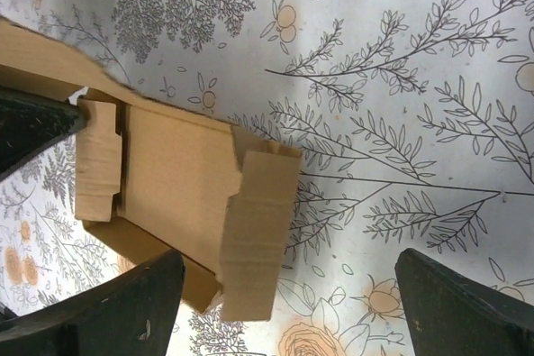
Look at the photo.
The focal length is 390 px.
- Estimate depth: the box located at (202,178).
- 21.0 centimetres.
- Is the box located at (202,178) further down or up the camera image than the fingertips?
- Up.
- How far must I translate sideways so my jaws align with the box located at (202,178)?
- Left by 4.8 centimetres.
